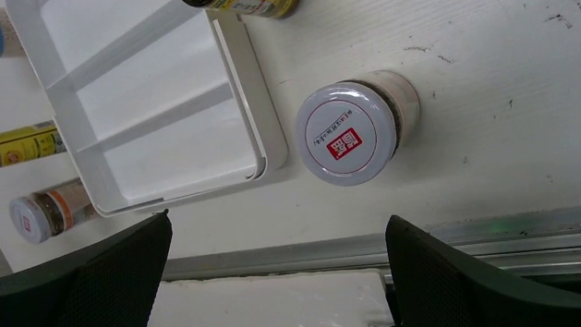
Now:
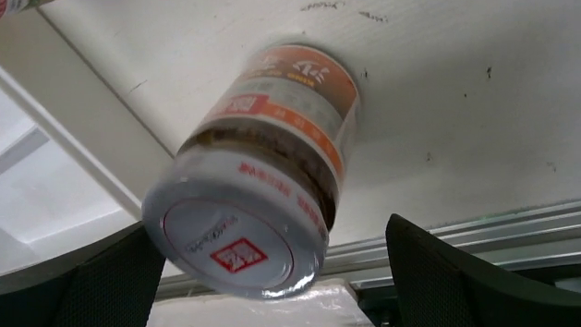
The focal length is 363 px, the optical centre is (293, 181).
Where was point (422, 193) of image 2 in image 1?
[456, 190]
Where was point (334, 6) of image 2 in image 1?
[424, 50]
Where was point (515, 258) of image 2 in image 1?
[521, 263]
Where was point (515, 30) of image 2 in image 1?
[527, 79]
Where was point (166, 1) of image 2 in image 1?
[325, 33]
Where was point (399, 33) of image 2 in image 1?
[459, 71]
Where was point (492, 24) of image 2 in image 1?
[514, 73]
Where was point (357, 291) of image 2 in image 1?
[386, 285]
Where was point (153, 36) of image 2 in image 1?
[308, 52]
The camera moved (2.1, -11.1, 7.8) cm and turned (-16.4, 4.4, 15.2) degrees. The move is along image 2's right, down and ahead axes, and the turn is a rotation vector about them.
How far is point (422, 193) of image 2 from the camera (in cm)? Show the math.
Same point in image 1: (456, 190)
Lens distortion: small
Without the rotation = (456, 190) rotated by (16.4, -4.4, -15.2) degrees = (414, 45)
Parallax in y = 45 - 193 = -148 px
Pixels from centre = 45 - 181 = -136 px
Depth = (focal length · move down - pixels from centre · move ahead) / parallax = (363 · (-11.1) - (-136) · 7.8) / (-148) = (-4029.3 - (-1060.8)) / (-148) = -2968.5 / (-148) = 20.1 cm
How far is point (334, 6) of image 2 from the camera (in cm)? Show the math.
Same point in image 1: (424, 50)
Lens distortion: small
Without the rotation = (424, 50) rotated by (16.4, -4.4, -15.2) degrees = (354, -112)
Parallax in y = -112 - 6 = -118 px
Pixels from centre = -112 - 181 = -293 px
Depth = (focal length · move down - pixels from centre · move ahead) / parallax = (363 · (-11.1) - (-293) · 7.8) / (-118) = (-4029.3 - (-2285.4)) / (-118) = -1743.9 / (-118) = 14.8 cm
